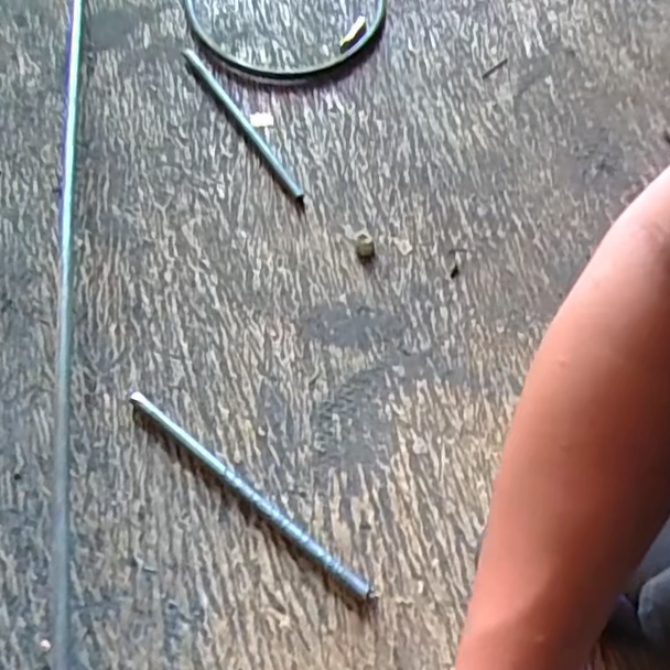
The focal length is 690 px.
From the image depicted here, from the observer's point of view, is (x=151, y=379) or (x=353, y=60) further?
(x=353, y=60)

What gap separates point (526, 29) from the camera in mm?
776

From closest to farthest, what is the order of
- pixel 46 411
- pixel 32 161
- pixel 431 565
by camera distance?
1. pixel 431 565
2. pixel 46 411
3. pixel 32 161

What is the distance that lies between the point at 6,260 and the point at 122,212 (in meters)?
0.119

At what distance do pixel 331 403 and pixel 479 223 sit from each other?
231mm

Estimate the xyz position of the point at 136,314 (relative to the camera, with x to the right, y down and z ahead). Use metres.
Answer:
(-0.182, -0.019, 0.633)

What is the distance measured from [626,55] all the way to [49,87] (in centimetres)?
63.8

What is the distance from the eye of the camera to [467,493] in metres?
0.550

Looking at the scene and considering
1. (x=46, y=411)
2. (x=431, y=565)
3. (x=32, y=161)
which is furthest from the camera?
(x=32, y=161)

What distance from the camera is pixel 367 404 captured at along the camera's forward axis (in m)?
0.587

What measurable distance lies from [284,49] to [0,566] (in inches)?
23.42

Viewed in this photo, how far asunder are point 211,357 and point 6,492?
0.645 ft

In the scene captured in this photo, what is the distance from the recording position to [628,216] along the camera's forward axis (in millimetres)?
271

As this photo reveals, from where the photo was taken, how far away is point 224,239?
0.665 metres

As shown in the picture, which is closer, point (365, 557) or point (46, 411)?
point (365, 557)

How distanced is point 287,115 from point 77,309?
11.68 inches

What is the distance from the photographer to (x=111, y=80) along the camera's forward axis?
30.39 inches

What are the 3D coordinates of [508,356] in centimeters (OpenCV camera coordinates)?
(15.1, 1.9, 60.3)

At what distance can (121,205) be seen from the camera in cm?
69.0

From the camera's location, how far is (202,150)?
2.353ft

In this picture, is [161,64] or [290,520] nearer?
[290,520]

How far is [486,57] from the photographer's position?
0.766 metres

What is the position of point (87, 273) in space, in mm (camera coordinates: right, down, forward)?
(-233, -58, 654)
